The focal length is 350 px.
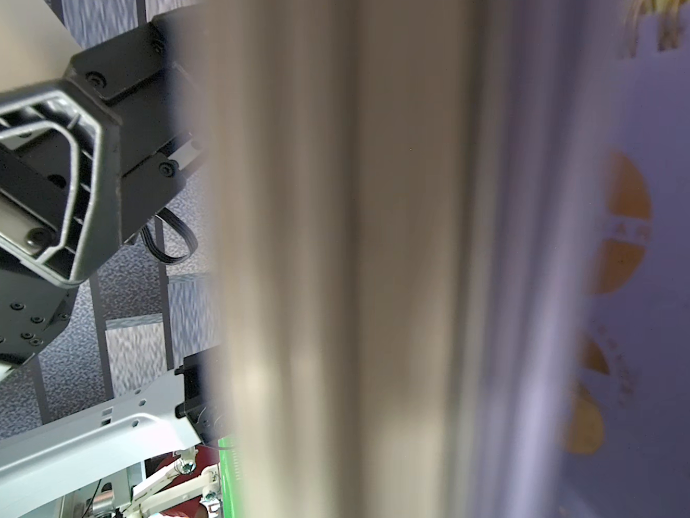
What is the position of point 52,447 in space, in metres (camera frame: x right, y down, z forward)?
(-0.237, 0.144, 0.337)

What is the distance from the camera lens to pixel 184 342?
0.712 m

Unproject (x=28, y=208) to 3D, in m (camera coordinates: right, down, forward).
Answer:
(-0.111, -0.018, 0.143)

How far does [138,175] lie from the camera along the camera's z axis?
18.0cm

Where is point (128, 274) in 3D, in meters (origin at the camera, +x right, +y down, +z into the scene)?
(-0.352, 0.022, 0.644)

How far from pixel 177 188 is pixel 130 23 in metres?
0.502

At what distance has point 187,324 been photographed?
27.74 inches

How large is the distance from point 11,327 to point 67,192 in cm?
16.8

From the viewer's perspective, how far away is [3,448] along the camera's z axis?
1.107 feet

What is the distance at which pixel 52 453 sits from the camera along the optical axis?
0.338 meters

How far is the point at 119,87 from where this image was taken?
184 mm

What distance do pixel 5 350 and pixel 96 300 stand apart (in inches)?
16.31

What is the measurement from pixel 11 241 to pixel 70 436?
267 mm

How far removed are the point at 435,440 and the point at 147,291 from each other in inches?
27.37

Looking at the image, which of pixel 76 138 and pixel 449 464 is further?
pixel 76 138

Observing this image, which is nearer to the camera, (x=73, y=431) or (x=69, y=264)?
(x=69, y=264)

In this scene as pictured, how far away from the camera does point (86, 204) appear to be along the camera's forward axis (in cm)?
14.2

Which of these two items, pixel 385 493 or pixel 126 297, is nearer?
pixel 385 493

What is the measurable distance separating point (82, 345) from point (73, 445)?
371 millimetres

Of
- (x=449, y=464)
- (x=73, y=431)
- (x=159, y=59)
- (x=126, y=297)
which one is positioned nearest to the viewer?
(x=449, y=464)

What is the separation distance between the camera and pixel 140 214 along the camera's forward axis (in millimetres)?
179

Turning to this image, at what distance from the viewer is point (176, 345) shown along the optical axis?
709mm

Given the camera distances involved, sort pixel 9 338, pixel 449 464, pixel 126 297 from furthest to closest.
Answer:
pixel 126 297 > pixel 9 338 > pixel 449 464
